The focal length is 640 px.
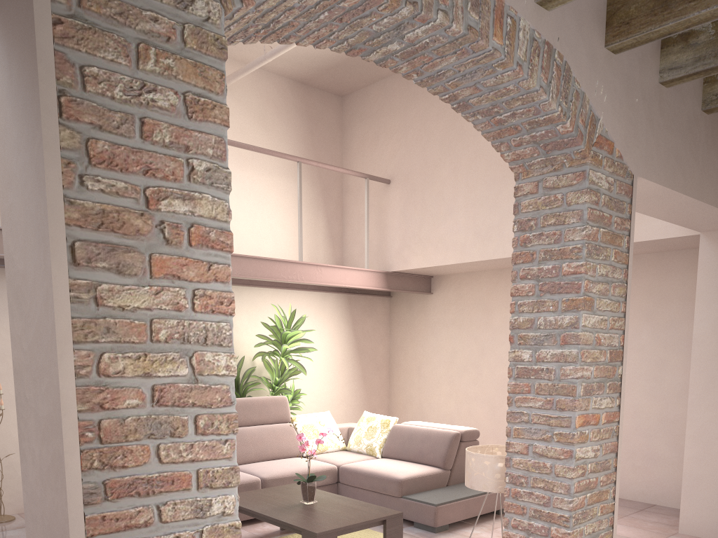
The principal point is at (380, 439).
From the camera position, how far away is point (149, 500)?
159 centimetres

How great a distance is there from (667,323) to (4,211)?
5.26m

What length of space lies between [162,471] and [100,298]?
44 cm

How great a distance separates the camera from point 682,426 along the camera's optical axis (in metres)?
5.53

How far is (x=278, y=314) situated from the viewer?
20.6 ft

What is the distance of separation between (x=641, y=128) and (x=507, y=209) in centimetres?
284

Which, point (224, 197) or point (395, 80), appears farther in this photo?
point (395, 80)

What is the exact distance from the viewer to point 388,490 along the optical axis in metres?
5.14

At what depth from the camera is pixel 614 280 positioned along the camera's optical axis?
3.06m

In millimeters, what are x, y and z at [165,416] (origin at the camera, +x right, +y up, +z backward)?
(-536, 56, -1588)

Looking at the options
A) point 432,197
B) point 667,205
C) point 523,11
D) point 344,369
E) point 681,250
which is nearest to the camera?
point 523,11

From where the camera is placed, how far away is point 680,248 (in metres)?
5.31

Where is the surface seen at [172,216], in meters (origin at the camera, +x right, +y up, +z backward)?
(-0.51, 0.54, -1.55)

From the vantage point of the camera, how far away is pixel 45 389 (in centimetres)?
149

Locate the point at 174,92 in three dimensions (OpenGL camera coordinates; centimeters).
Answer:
(-49, 83, -152)

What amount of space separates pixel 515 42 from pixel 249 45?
471 centimetres

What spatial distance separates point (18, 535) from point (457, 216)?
4.78 meters

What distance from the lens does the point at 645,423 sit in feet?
18.9

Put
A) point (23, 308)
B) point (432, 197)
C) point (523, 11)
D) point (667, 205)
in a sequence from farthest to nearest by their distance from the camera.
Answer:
point (432, 197)
point (667, 205)
point (523, 11)
point (23, 308)

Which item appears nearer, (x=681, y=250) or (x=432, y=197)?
(x=681, y=250)

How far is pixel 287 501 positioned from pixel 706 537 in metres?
3.11

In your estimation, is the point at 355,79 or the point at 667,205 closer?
the point at 667,205

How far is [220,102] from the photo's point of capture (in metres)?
1.61
